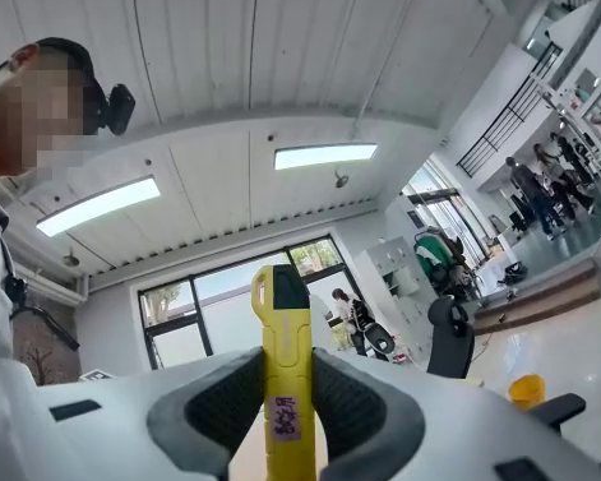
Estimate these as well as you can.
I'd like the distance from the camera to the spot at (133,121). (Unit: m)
0.990 m

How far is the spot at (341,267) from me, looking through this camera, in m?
3.193 m

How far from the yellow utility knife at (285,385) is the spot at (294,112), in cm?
175.3 cm

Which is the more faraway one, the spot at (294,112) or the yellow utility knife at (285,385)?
the spot at (294,112)

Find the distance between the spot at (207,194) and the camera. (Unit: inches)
75.6 in

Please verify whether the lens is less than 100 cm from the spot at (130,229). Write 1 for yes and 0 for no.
0

